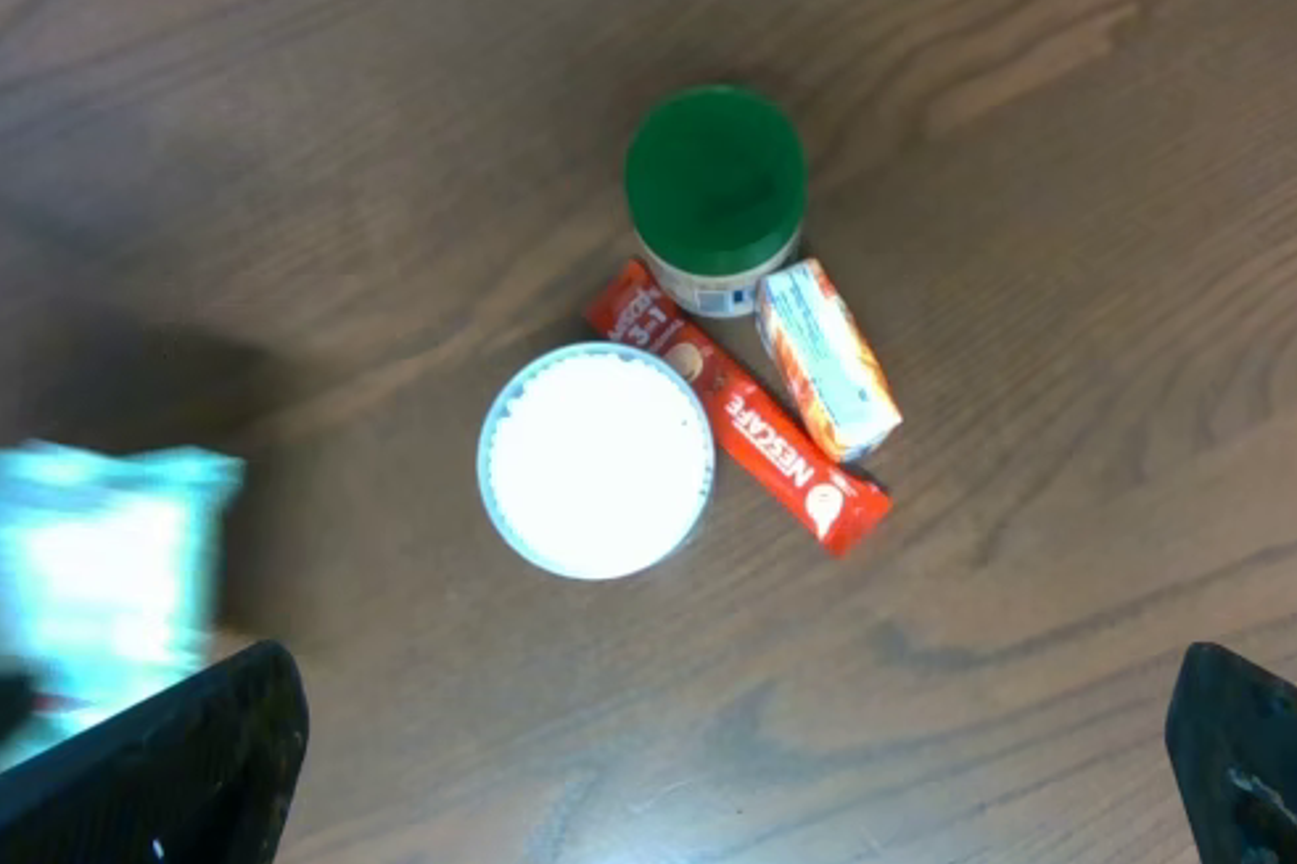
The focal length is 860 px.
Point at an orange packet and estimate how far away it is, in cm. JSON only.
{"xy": [836, 503], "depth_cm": 35.2}
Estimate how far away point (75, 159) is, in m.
0.41
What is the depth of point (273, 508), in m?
0.37
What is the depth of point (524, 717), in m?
0.35
